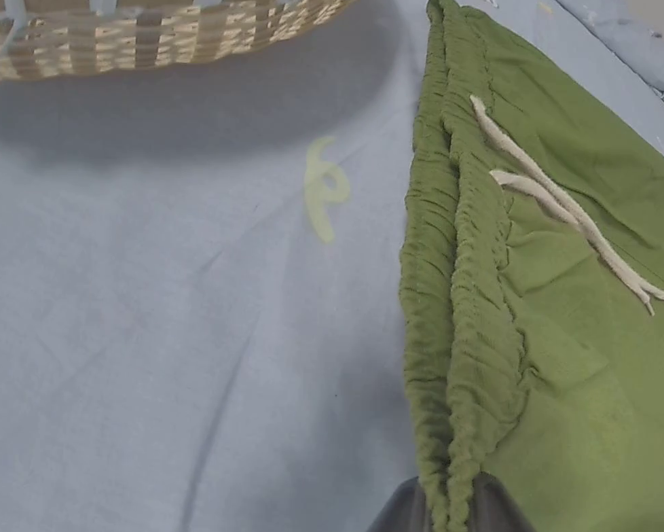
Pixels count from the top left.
Q: What depth does the camera see pixel column 338, row 274 at? Roughly is fine.
A: Approximately 14 centimetres.
Q: So how far is pixel column 639, row 28 from pixel column 185, row 219? Roughly is fine.
A: 91 centimetres or so.
Q: the depth at pixel column 640, row 233? Roughly is fine.
A: Somewhere near 19 centimetres.
Q: Depth estimate for pixel column 639, row 28, please. Roughly is fine.
A: The depth is 48 centimetres.
Q: Compared with pixel column 388, row 193, is pixel column 185, row 219 farther from the camera? Write 1 for yes and 0 for no.
A: 0
Q: Report the depth value at pixel column 520, row 262. Roughly is fine.
A: Its depth is about 14 centimetres.
